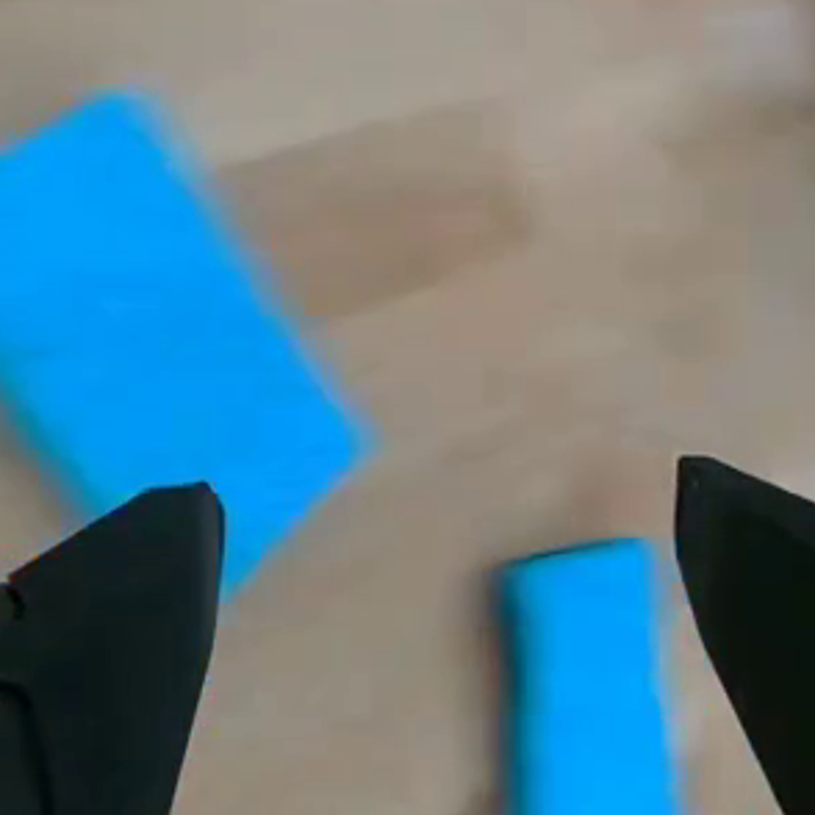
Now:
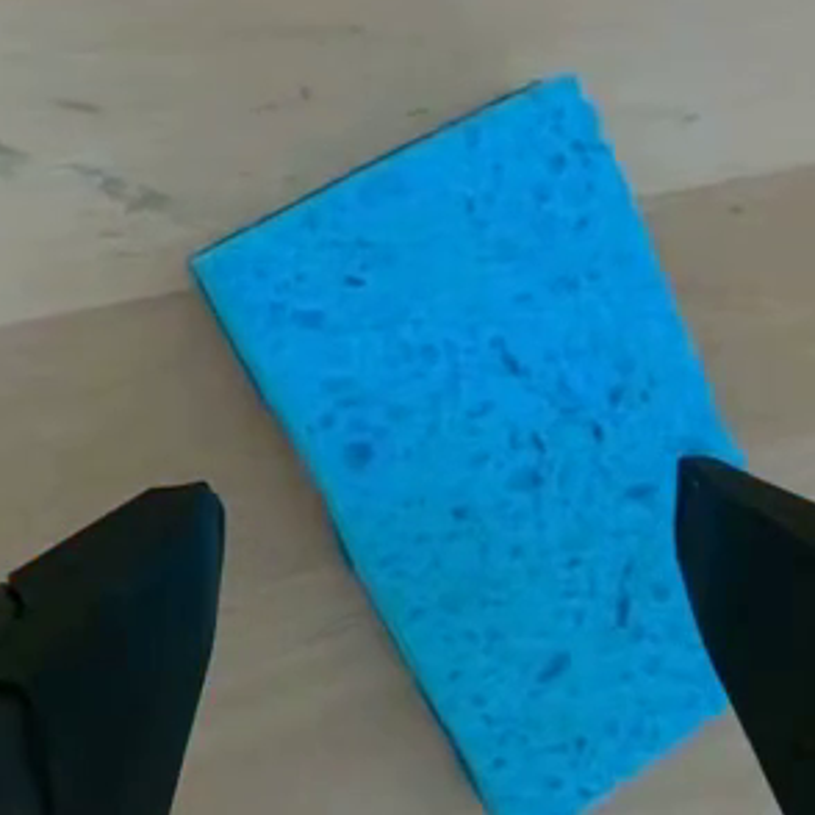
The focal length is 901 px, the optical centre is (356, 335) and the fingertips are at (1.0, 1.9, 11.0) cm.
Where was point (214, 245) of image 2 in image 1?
out of view
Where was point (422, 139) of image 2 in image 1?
[30, 136]
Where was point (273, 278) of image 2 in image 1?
out of view
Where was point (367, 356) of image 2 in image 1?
[31, 290]
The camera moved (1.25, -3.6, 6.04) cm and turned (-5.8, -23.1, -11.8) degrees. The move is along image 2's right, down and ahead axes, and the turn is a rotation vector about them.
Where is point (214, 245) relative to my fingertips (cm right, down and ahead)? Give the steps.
In image 1: out of view, so can't triangulate
Depth: about 12.3 cm
Right of the camera = (x - centre x) * depth / focal length = (214 - 356) * 12.3 / 901 = -1.9 cm
Down from the camera = (y - centre y) * depth / focal length = (245 - 335) * 12.3 / 901 = -1.2 cm
Offset = (right, down, depth) - fingertips = (-1.9, -1.2, 12.3) - (1.0, 1.9, 11.0) = (-2.9, -3.1, 1.3) cm
If I closed now, would that point be between the fingertips? no
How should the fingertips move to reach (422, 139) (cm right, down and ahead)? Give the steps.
In image 1: (30, 136)
Lens distortion: small
Without the rotation = (30, 136) rotated by (5.8, 23.1, 11.8) degrees = (456, 25)
Disparity in y = 25 - 139 = -114 px
Pixels from centre = 25 - 335 = -310 px
Depth = (focal length * move down - pixels from centre * move ahead) / disparity = (901 * (-3.6) - (-310) * 6.04) / (-114) = (-3243.6 - (-1872.4)) / (-114) = -1371.2 / (-114) = 12.0 cm
Right of the camera = (x - centre x) * depth / focal length = (422 - 356) * 12.0 / 901 = 0.9 cm
Down from the camera = (y - centre y) * depth / focal length = (139 - 335) * 12.0 / 901 = -2.6 cm
Offset = (right, down, depth) - fingertips = (0.9, -2.6, 12.0) - (1.0, 1.9, 11.0) = (-0.1, -4.5, 1.0) cm
If I closed now, would that point be between the fingertips? no
